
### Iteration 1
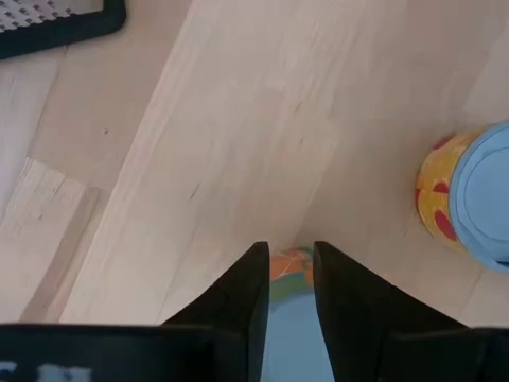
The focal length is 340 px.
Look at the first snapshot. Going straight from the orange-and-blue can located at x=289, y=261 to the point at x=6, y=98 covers 16.1 centimeters.

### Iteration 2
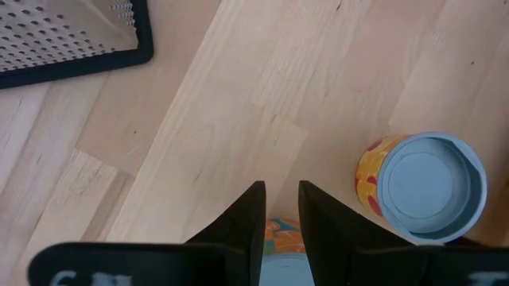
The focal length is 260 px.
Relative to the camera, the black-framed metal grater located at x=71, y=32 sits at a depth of 13.2 centimeters.
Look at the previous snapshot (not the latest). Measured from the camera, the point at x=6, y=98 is 17.2 centimeters away.

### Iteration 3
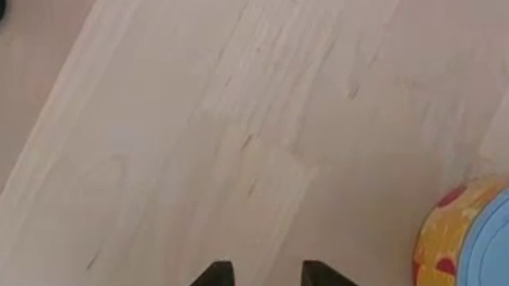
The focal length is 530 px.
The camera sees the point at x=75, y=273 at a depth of 17.1 centimeters.
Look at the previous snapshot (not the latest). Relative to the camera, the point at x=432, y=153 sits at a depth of 15.4 centimeters.

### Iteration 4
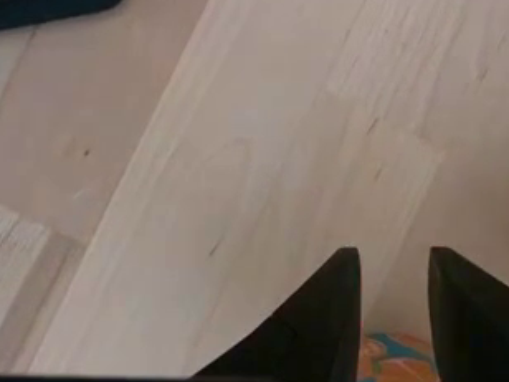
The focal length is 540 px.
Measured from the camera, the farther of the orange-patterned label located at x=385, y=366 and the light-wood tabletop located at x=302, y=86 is the light-wood tabletop.
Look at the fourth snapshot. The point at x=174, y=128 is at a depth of 18.4 centimeters.
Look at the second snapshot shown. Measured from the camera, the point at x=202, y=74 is 17.7 centimeters away.
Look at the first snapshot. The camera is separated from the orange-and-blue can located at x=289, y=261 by 15.1 centimeters.
